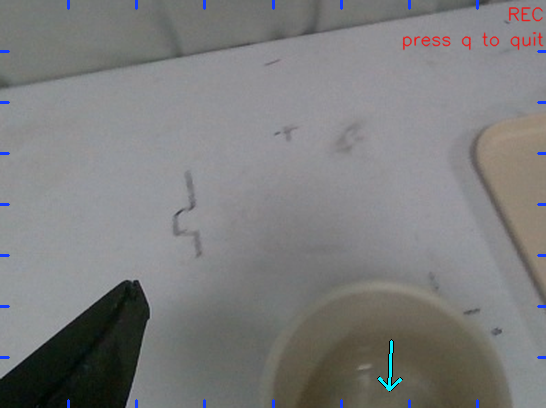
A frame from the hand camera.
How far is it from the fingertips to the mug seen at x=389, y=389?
21.5 cm
